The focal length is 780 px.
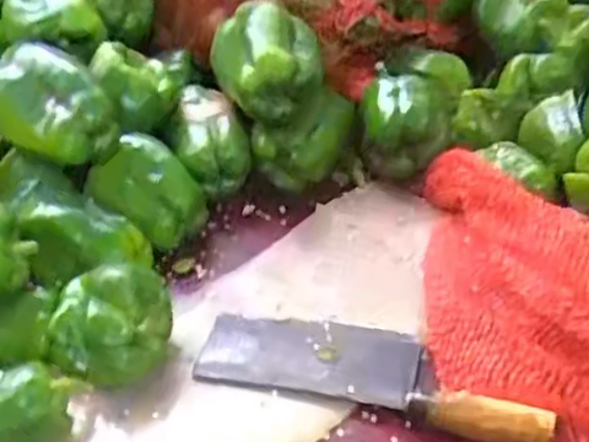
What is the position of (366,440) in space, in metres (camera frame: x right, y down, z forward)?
(0.050, 0.154, 0.539)

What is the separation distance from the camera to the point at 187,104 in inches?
30.96

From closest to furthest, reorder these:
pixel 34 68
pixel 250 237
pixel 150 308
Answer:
pixel 150 308 → pixel 34 68 → pixel 250 237

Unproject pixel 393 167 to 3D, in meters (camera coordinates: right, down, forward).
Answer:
(0.099, -0.053, 0.799)

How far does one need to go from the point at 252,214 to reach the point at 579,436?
0.354m

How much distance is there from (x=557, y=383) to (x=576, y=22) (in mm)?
404

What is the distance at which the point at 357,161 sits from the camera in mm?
792

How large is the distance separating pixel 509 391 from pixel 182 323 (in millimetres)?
263

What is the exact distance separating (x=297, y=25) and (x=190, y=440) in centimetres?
39.4

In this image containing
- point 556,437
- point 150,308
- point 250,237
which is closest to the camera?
point 556,437

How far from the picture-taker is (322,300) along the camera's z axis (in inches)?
26.57

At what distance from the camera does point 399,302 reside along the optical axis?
68.4 centimetres

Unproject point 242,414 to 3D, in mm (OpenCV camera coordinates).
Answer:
(-39, 145, 570)

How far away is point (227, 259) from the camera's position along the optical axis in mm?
704

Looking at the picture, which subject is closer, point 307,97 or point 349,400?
point 349,400

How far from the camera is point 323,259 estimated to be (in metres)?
0.687

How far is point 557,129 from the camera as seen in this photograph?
2.282 ft

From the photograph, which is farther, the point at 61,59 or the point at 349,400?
the point at 61,59

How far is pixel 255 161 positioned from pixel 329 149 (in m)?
0.077

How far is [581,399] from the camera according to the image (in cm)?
52.6

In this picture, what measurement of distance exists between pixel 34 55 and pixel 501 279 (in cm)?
42.6

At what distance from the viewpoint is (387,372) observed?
0.586m
